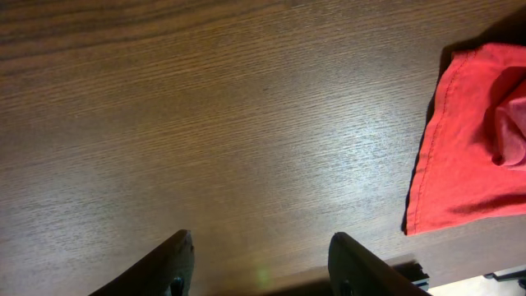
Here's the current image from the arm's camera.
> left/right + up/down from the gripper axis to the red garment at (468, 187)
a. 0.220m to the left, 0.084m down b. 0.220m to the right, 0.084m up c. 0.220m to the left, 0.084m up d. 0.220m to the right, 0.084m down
d
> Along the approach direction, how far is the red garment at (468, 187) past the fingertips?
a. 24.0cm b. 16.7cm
b
